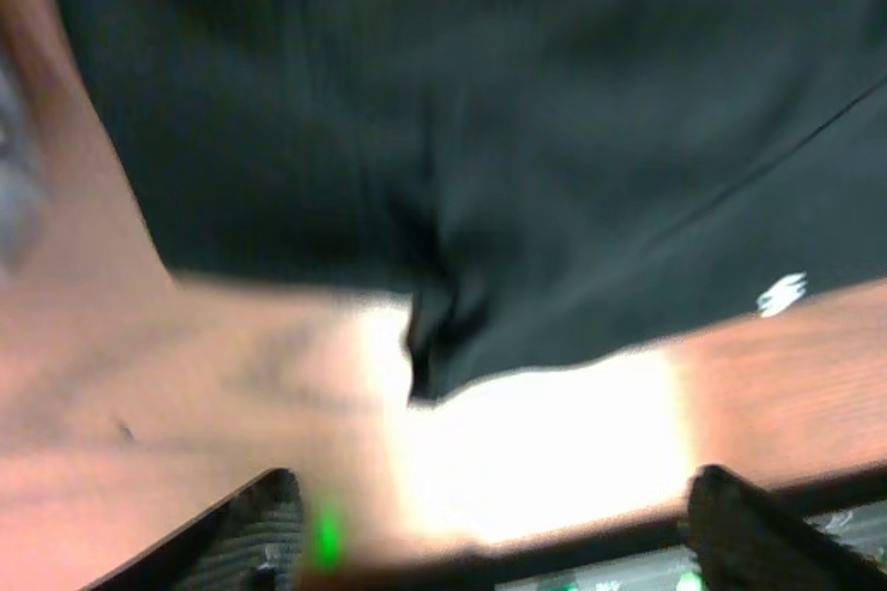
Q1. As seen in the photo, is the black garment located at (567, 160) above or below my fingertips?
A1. above

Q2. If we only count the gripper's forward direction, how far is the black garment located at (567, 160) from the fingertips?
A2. approx. 10.7cm

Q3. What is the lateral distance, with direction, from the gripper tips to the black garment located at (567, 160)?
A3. right by 2.3cm

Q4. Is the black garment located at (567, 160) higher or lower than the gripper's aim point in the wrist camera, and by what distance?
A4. up by 3.4cm

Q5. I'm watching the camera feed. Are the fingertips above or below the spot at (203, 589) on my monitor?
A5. above

